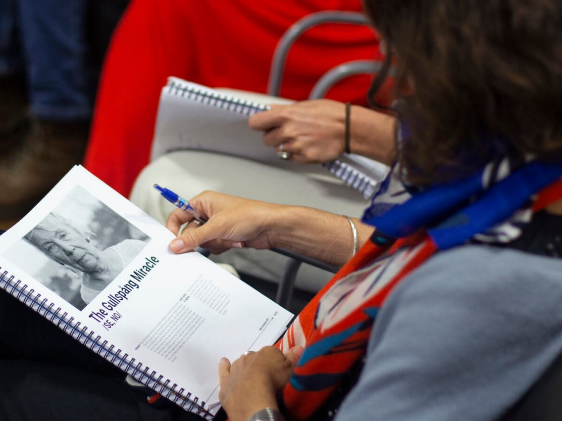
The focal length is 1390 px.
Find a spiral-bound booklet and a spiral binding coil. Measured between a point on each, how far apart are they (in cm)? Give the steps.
Spiral-bound booklet: pixel (130, 290), depth ≈ 138.3 cm
Spiral binding coil: pixel (90, 337), depth ≈ 135.3 cm
Gap across the image ≈ 5.8 cm
Depth gap = 138.3 - 135.3 = 3.0 cm
Total distance = √(gap across the image² + depth gap²) = √(5.8² + 3.0²) = 6.5 cm
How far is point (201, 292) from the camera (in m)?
1.407
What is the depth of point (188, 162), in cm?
175.8
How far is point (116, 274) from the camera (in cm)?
138.7
